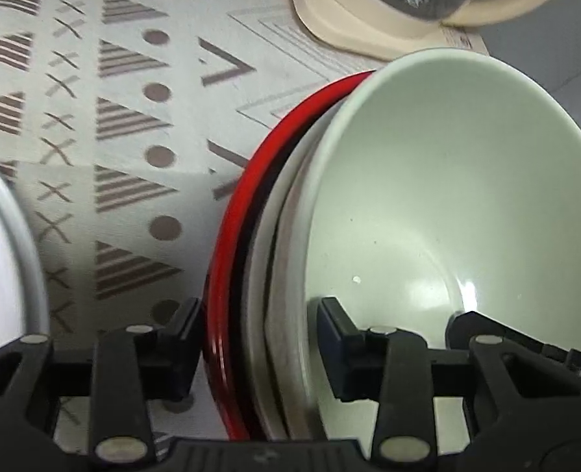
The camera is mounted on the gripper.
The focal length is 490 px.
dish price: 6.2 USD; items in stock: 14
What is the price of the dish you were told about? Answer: 6.2 USD
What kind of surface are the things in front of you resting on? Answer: They are resting on a light surface printed with dark triangles, dots and lines.
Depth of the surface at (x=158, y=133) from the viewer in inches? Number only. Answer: 10.8
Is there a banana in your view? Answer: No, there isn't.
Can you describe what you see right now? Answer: I see black gripper fingers around the edges of a stack of round dishes, with a pale greenish-white one on top and a red one at the bottom, and part of another white round item at the left.
